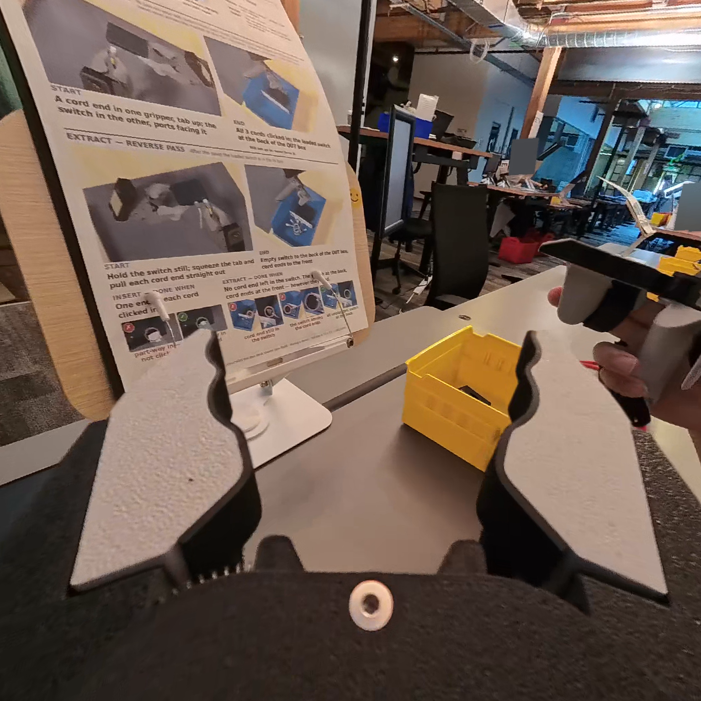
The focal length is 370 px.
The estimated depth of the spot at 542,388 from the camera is 9 cm.
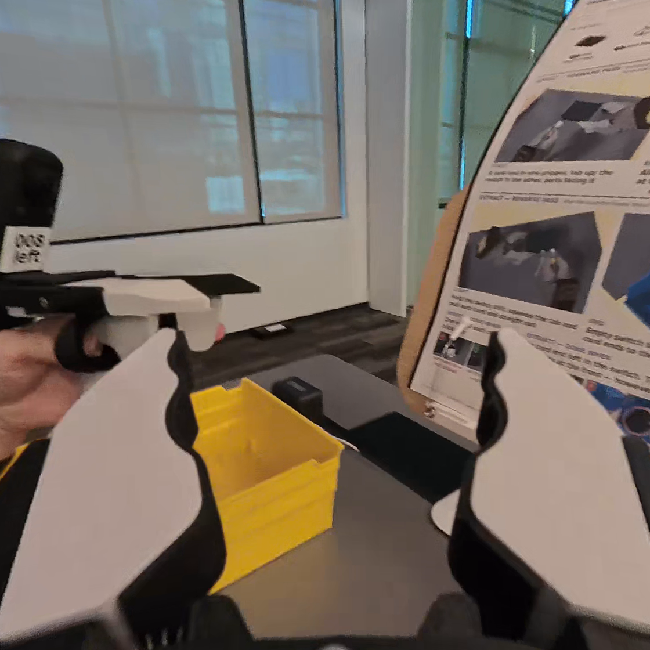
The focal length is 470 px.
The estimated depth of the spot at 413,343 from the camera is 48 cm.
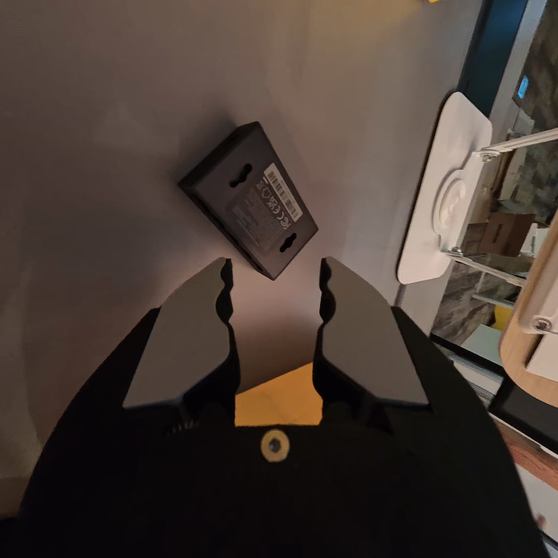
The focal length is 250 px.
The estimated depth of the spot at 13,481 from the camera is 14 cm.
